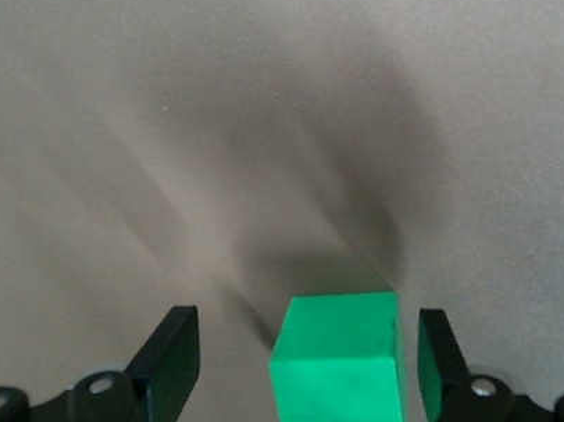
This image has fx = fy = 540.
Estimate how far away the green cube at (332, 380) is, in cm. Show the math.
Physical size ≈ 3.0 cm
Endpoints: (273, 384), (401, 376)
Size in pixels = sqrt((401 - 273)^2 + (384 - 376)^2) = 128 px
Distance from the camera = focal length * physical size / size in pixels = 540 * 3.0 / 128 = 12.7 cm
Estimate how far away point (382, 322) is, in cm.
14.0
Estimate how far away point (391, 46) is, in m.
0.14
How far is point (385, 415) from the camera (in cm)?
12.6
